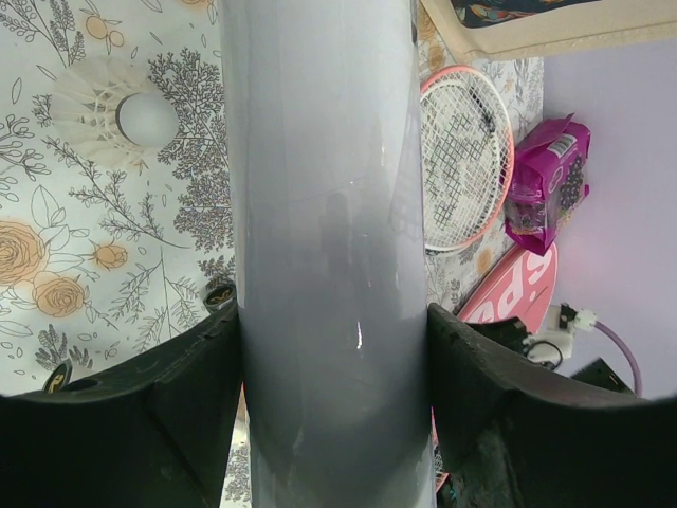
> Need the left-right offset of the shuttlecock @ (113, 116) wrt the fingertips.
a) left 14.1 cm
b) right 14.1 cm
a)
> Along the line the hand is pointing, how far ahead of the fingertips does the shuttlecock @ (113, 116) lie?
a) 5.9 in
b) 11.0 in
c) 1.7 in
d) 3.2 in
a)
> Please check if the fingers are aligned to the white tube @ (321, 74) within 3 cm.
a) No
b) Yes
a)
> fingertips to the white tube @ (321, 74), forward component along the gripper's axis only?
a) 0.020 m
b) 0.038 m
a)
